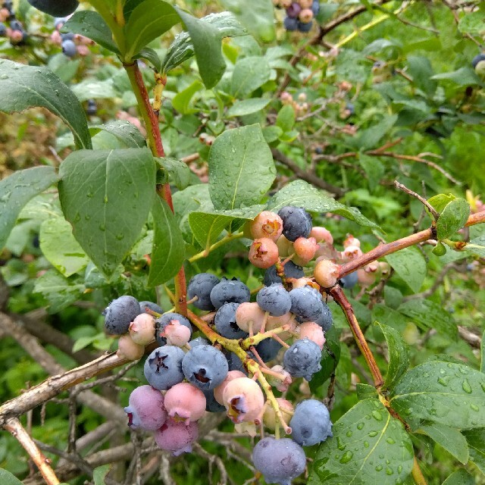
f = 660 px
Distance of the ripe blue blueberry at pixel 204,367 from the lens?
I'd say 8.2 in.
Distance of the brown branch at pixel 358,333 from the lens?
I'd say 9.5 in.
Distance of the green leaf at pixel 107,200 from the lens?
I'd say 7.5 in.
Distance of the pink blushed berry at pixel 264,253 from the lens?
I'd say 9.3 in.
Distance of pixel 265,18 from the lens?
I'd say 6.7 in.
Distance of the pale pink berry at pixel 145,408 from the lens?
I'd say 8.7 in.
